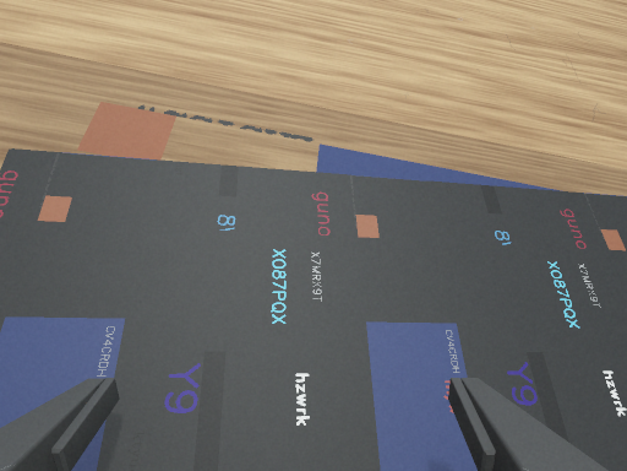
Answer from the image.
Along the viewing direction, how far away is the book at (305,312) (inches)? 4.5 in
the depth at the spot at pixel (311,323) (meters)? 0.114 m
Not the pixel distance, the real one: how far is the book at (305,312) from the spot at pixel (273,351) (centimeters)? 1.4 cm
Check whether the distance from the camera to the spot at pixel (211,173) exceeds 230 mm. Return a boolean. False
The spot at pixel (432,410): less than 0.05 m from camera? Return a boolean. False
